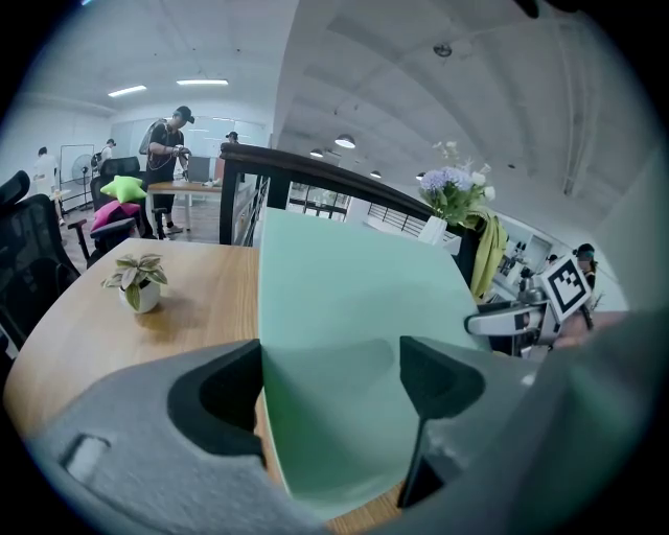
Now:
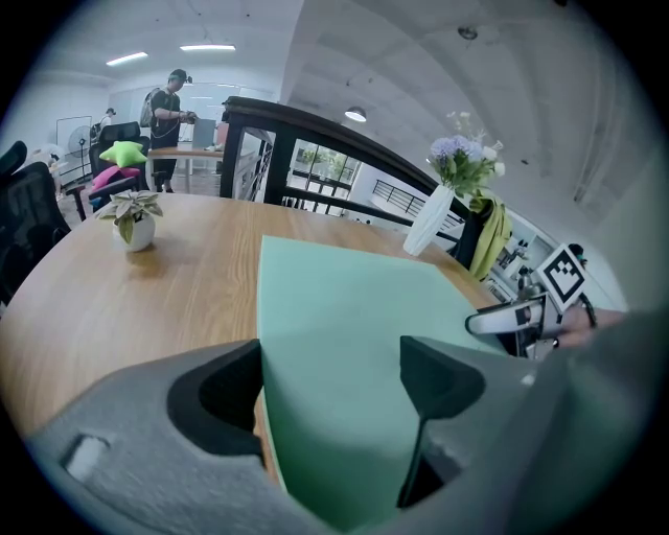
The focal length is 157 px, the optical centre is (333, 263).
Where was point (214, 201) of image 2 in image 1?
[215, 249]
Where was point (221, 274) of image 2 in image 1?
[229, 336]
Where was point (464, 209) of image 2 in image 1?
[459, 227]
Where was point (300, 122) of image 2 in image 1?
[293, 166]
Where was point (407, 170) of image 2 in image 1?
[398, 200]
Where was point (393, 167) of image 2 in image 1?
[385, 199]
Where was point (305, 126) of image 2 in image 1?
[298, 170]
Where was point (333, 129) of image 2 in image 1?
[325, 169]
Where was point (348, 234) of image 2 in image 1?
hidden
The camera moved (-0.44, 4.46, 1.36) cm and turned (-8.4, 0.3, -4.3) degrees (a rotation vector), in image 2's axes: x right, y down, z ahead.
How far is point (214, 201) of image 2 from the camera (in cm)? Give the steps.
In image 1: (215, 249)
Lens distortion: too large to triangulate
Depth ≈ 30.9 cm
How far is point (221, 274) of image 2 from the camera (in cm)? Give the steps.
In image 1: (229, 336)
Lens distortion: too large to triangulate
Depth ≈ 16.4 cm
